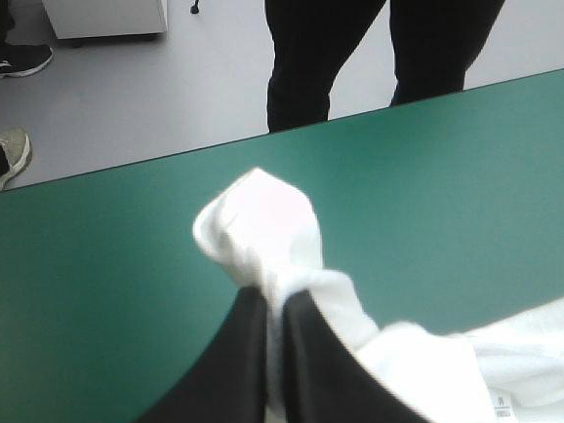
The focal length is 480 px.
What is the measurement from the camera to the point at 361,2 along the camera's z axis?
769mm

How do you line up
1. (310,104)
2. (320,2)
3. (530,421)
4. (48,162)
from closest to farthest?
(530,421) → (320,2) → (310,104) → (48,162)

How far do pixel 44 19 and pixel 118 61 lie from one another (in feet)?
1.274

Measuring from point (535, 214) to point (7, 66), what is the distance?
174.2 centimetres

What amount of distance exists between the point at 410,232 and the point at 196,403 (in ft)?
1.156

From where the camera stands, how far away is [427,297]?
0.371m

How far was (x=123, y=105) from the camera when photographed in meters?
1.551

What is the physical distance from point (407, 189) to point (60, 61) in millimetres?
1607

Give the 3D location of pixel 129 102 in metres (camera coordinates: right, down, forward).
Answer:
(-0.499, -0.356, 1.561)

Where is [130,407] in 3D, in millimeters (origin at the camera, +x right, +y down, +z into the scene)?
(-99, 129, 321)

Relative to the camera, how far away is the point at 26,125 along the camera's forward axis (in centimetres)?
149.5

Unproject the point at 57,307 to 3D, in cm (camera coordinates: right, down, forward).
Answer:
(-16.6, 7.1, 35.9)

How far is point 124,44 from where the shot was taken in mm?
1727

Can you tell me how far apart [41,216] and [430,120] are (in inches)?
14.42

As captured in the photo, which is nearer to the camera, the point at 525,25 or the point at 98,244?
the point at 98,244

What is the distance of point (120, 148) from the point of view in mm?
1448

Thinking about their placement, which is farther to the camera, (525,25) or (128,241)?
(525,25)

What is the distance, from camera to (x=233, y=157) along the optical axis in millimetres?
443

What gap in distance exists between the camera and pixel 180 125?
1.507 meters

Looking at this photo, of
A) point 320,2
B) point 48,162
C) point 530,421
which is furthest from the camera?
point 48,162

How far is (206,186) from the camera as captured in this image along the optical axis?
42.4 cm

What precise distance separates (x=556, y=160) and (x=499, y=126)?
59 millimetres

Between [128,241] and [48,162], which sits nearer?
[128,241]
